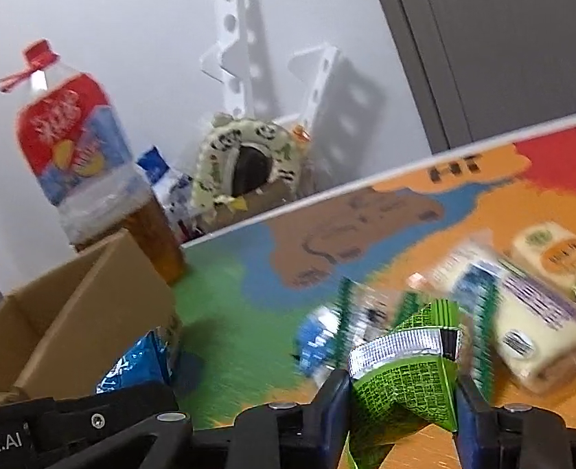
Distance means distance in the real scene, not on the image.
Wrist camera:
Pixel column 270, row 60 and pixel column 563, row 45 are 43 in apart.
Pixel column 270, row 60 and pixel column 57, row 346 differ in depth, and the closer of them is pixel column 57, row 346.
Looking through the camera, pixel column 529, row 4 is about 61 in away.
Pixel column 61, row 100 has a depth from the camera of 18 in.
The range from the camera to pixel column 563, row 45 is 63 in.
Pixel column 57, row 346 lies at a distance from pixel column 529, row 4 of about 72 in.
